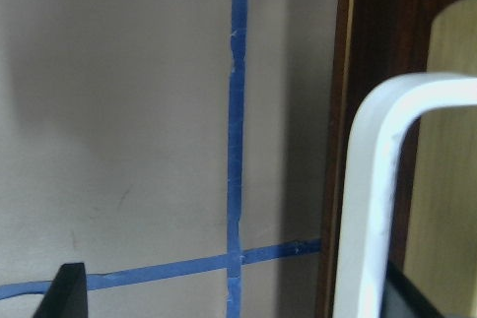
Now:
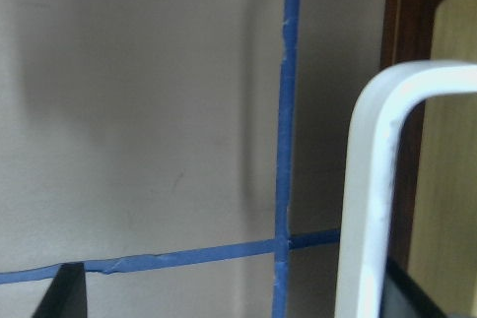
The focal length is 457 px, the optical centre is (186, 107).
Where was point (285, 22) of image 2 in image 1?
[232, 33]
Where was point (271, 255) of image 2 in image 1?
[223, 271]
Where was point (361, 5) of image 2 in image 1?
[311, 15]
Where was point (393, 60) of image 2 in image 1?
[345, 70]
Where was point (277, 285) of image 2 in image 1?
[230, 300]
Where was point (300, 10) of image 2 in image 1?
[248, 21]
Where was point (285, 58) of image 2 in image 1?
[233, 70]
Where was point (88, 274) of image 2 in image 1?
[30, 295]
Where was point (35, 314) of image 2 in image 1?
on the gripper
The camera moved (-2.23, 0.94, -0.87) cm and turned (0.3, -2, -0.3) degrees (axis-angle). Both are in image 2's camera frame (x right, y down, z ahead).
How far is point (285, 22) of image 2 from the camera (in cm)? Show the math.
In image 1: (232, 33)
Lens distortion: small
With the camera's turn undone = (232, 33) rotated by (-0.3, 2, 0.3) degrees = (249, 35)
Shift in x = 249 - 285 = -36 px
Pixels from centre = 249 - 186 = 63 px
Depth = (focal length * move right - pixels from centre * move ahead) / shift = (457 * (-2.23) - 63 * (-0.87)) / (-36) = (-1019.11 - (-54.81)) / (-36) = -964.3 / (-36) = 26.8 cm
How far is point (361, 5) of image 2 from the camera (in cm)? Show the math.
In image 1: (311, 15)
Lens distortion: small
With the camera's turn undone = (311, 15) rotated by (-0.3, 2, 0.3) degrees = (329, 17)
Shift in x = 329 - 361 = -32 px
Pixels from centre = 329 - 186 = 143 px
Depth = (focal length * move right - pixels from centre * move ahead) / shift = (457 * (-2.23) - 143 * (-0.87)) / (-32) = (-1019.11 - (-124.41)) / (-32) = -894.7 / (-32) = 28.0 cm
